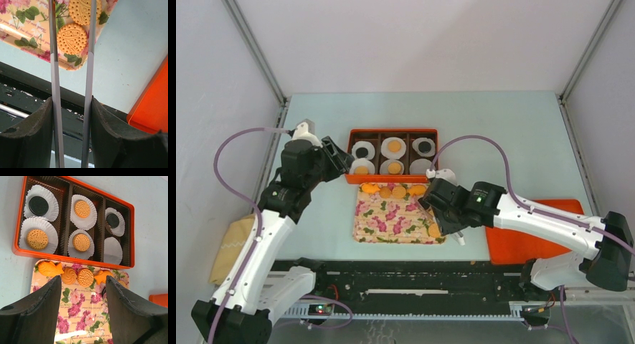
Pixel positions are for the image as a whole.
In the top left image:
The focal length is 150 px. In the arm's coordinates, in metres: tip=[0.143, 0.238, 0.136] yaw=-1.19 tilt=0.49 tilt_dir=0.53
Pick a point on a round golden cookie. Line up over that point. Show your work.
Round golden cookie: at (71, 38)
Spot straight below the gripper: (77, 68)
Error right in the image ~ -0.010 m
Error up in the image ~ 0.047 m
Image right, in the arm's axes = (cos(yaw), sin(yaw)) = (cos(-1.19), sin(-1.19)) = (0.372, -0.928)
Image up, in the arm's axes = (-sin(yaw), cos(yaw)) = (0.928, 0.372)
Move = error right * image right + error up * image up = -0.010 * (0.372, -0.928) + 0.047 * (0.928, 0.372) = (0.040, 0.027) m
Target = tip + move = (0.143, 0.238) + (0.040, 0.027) = (0.183, 0.265) m
Length of the move = sqrt(0.040**2 + 0.027**2) = 0.048 m
Lined up to begin with (within 0.02 m)? 0.048 >= 0.02, so no
